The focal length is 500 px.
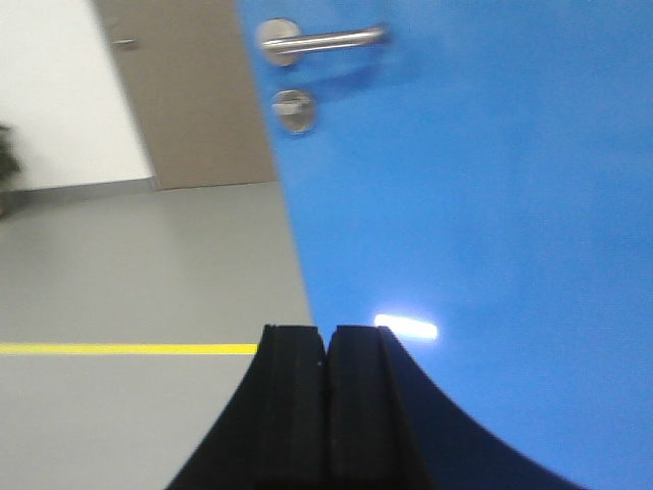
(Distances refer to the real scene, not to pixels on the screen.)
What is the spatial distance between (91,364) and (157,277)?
1.986ft

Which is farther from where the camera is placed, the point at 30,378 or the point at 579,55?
the point at 30,378

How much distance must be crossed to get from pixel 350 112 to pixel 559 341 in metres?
0.391

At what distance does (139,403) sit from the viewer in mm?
1590

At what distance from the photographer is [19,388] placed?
175.0 centimetres

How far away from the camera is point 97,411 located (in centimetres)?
158.4

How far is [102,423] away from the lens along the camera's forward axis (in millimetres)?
1533

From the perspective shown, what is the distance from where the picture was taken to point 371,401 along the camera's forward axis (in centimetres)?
8.8

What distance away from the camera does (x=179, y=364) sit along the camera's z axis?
1.736 metres

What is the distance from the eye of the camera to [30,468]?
1.407 metres

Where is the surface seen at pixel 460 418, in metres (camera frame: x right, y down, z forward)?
(0.023, 0.032, 0.087)

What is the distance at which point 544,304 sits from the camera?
62.7 cm

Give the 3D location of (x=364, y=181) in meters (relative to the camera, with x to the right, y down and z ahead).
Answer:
(0.047, -0.059, 0.624)

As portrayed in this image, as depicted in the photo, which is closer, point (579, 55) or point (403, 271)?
point (579, 55)

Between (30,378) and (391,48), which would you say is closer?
(391,48)

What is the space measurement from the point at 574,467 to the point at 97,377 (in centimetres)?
154.3

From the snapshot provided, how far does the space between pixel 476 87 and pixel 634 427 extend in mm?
497

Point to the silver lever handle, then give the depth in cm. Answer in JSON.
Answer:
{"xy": [324, 42], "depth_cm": 53.3}
